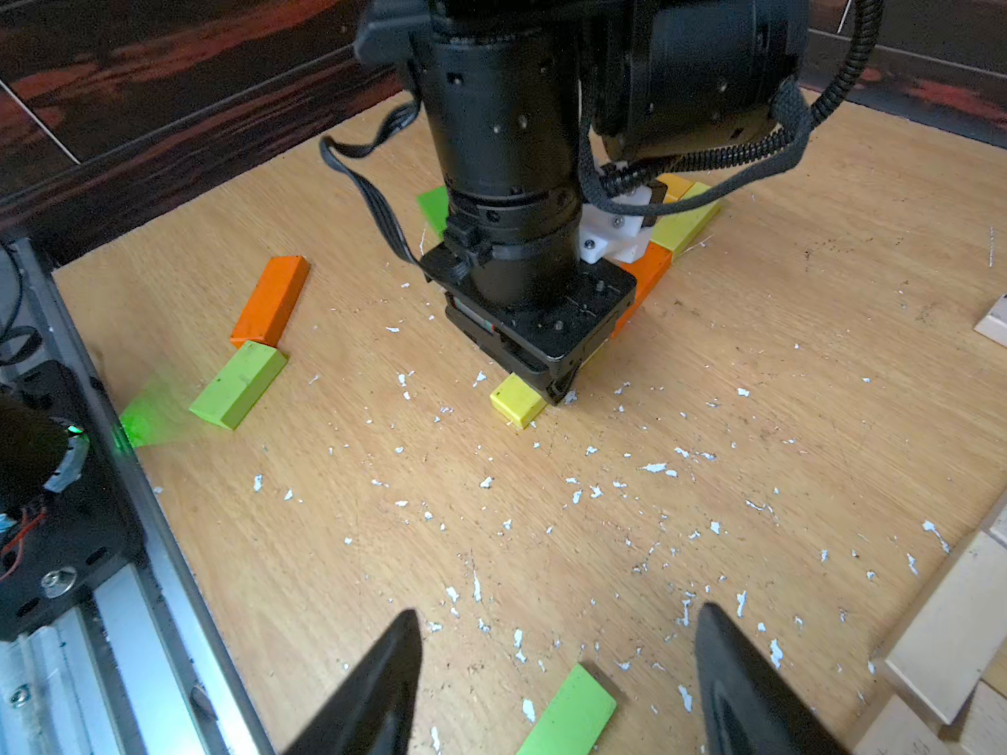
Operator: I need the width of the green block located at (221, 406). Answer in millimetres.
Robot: roughly 34 mm
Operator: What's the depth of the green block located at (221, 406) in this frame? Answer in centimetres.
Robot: roughly 30.1 cm
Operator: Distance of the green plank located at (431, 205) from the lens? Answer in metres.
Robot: roughly 0.408 m
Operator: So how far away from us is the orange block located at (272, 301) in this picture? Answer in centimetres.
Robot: roughly 35.3 cm
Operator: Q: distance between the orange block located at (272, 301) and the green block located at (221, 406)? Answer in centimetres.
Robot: roughly 9.3 cm
